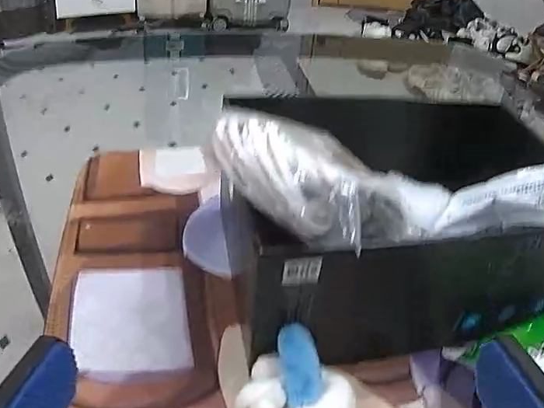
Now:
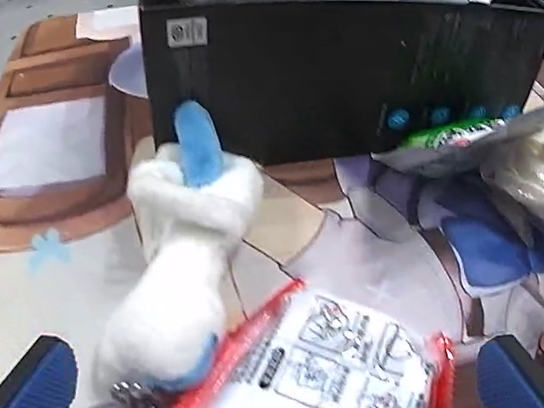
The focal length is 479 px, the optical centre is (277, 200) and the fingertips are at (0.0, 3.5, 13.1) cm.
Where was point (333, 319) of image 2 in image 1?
out of view
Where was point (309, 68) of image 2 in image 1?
[405, 291]
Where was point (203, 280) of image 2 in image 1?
out of view
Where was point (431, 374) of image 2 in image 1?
out of view
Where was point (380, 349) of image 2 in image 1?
out of view
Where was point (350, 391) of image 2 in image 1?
out of view
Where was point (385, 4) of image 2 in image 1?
[479, 239]
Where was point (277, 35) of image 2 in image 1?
[384, 267]
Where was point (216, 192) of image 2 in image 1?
out of view
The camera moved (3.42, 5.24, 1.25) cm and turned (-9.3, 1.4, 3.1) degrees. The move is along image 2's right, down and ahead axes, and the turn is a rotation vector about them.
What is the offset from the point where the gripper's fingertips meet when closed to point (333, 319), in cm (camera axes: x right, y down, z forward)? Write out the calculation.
Match in image 1: out of view, so can't triangulate
Estimated depth ≈ 12.5 cm
Right of the camera = (x - centre x) · depth / focal length = (333 - 277) · 12.5 / 479 = 1.5 cm
Down from the camera = (y - centre y) · depth / focal length = (319 - 200) · 12.5 / 479 = 3.1 cm
From the fingertips = (right, down, depth) - fingertips = (1.5, 3.1, 12.5) - (0.0, 3.5, 13.1) = (1.5, -0.4, -0.6) cm
Would the fingertips close on that exact spot? yes
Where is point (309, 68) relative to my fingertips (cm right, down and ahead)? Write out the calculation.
Match in image 1: (405, 291)
Lens distortion: small
With the camera's turn undone = (405, 291) rotated by (9.3, -1.4, -3.1) degrees = (393, 205)
Parallax in y = 205 - 68 = 137 px
Pixels from centre = 205 - 200 = 5 px
Depth = (focal length · move down - pixels from centre · move ahead) / parallax = (479 · 5.24 - 5 · 1.25) / 137 = (2509.96 - 6.25) / 137 = 2503.71 / 137 = 18.3 cm
Right of the camera = (x - centre x) · depth / focal length = (309 - 277) · 18.3 / 479 = 1.2 cm
Down from the camera = (y - centre y) · depth / focal length = (68 - 200) · 18.3 / 479 = -5.0 cm
From the fingertips = (right, down, depth) - fingertips = (1.2, -5.0, 18.3) - (0.0, 3.5, 13.1) = (1.2, -8.5, 5.2) cm
Would the fingertips close on that exact spot? no
